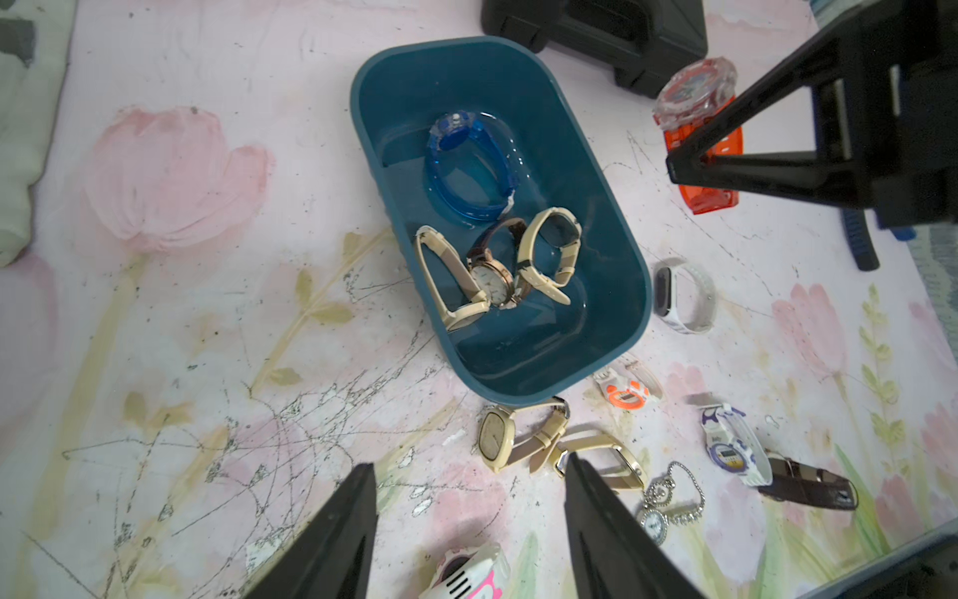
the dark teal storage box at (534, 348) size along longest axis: 244 mm
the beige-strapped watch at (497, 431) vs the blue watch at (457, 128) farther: the blue watch
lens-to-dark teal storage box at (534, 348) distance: 277 mm
